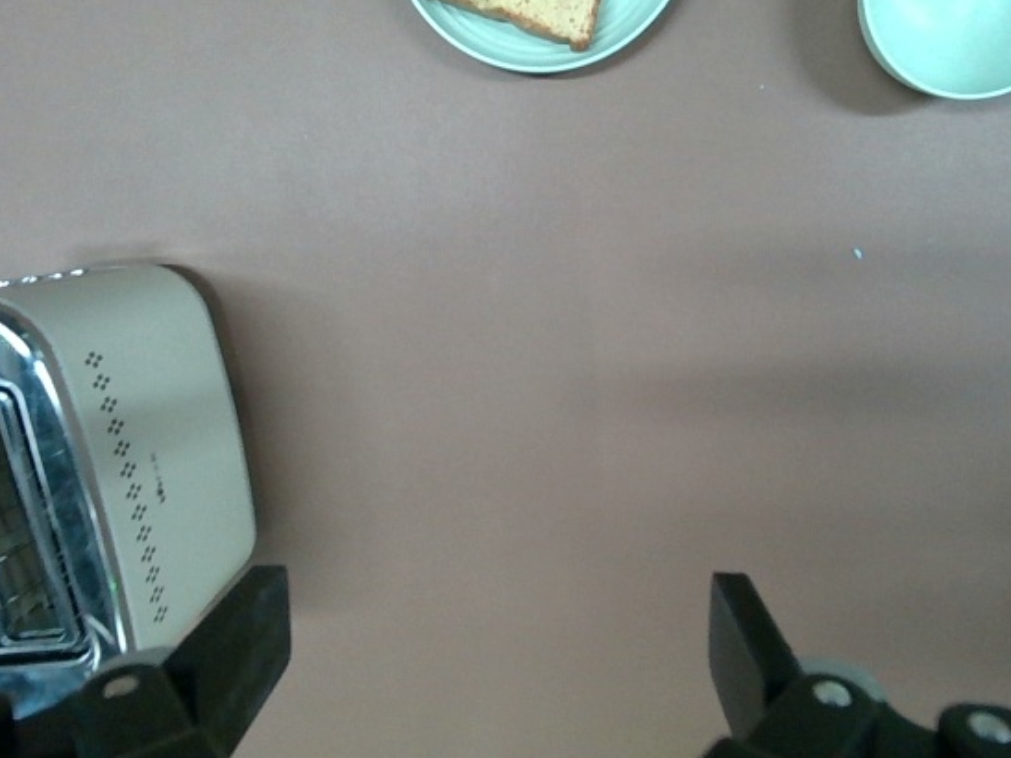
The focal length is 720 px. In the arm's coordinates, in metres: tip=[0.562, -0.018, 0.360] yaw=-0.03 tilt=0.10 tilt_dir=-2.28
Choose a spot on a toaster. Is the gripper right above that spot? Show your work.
Toaster: pixel (102, 525)
Spot straight below the gripper: (562, 343)
Gap right in the image ≈ -0.245 m
Gap up in the image ≈ -0.069 m
Image right, in the arm's axes = (cos(yaw), sin(yaw)) = (cos(-0.03), sin(-0.03)) = (1.000, -0.030)
Image up, in the arm's axes = (-sin(yaw), cos(yaw)) = (0.030, 1.000)
Move = gap right × image right + gap up × image up = -0.245 × (1.000, -0.030) + (-0.069) × (0.030, 1.000) = (-0.247, -0.062) m
New position = tip + move = (0.562, -0.018) + (-0.247, -0.062) = (0.315, -0.080) m
Length of the move = √((-0.247)² + (-0.062)²) = 0.255 m
Lined up (within 0.02 m)? 0.255 ≥ 0.02, so no
